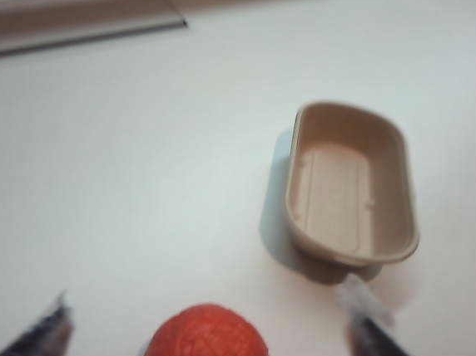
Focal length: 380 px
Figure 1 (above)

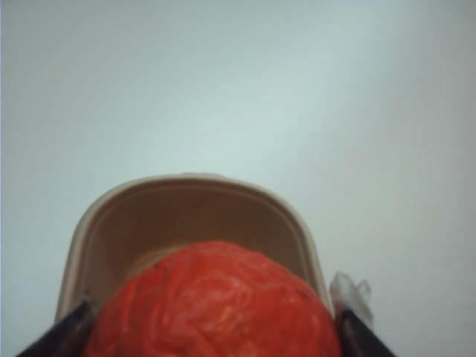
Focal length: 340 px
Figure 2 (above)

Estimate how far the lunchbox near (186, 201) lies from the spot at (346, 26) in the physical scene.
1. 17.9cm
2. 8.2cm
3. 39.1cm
3

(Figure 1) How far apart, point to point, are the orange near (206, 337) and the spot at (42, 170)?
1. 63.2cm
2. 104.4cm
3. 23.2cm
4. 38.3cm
3

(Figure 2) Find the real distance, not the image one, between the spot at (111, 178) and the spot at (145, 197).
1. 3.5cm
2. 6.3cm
2

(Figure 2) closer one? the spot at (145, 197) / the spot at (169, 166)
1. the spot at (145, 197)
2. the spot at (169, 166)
1

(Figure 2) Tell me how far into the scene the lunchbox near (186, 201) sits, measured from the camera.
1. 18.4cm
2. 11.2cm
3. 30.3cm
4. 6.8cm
1

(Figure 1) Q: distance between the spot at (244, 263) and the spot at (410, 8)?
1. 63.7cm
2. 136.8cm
1

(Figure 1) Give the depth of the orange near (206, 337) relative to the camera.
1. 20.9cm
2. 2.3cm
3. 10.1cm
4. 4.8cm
1

